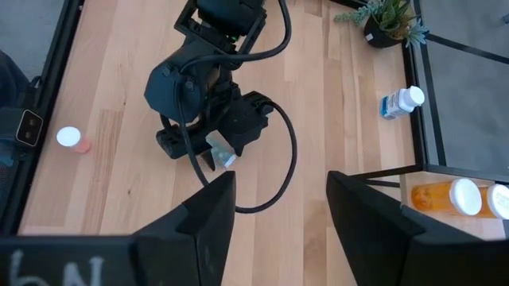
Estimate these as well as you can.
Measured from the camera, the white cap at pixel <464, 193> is thirteen inches away.
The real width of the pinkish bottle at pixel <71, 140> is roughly one inch.
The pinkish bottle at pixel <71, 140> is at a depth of thirteen inches.
